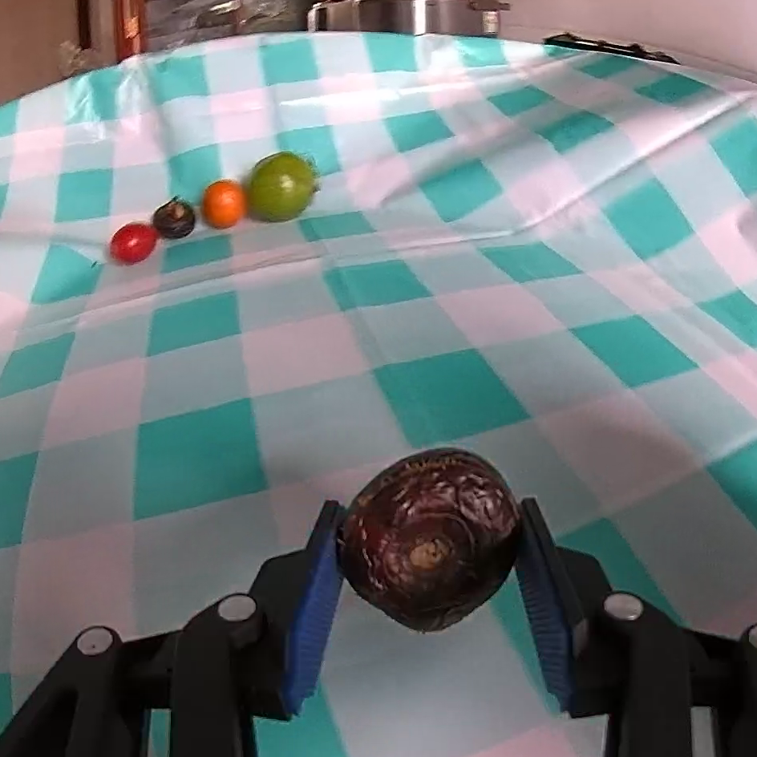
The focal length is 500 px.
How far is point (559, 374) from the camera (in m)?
0.237
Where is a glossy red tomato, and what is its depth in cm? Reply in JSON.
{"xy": [134, 243], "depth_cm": 32.5}
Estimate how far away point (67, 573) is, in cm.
13.6
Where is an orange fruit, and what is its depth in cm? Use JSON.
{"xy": [223, 200], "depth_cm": 36.1}
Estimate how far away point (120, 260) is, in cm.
32.7
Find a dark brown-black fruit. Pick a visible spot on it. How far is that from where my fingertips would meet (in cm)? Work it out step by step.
Where the fingertips would meet: at (433, 521), depth ≈ 13.1 cm
Dark brown-black fruit: at (432, 529), depth ≈ 10.1 cm
Forward = object depth - fingertip depth = 10.1 - 13.1 = -3.0 cm
Right of the fingertips ≈ 0.0 cm
Down from the fingertips ≈ -0.6 cm
Total distance = sqrt(forward^2 + right^2 + down^2) = sqrt((-3.0)^2 + 0.0^2 + (-0.6)^2) = 3.1 cm
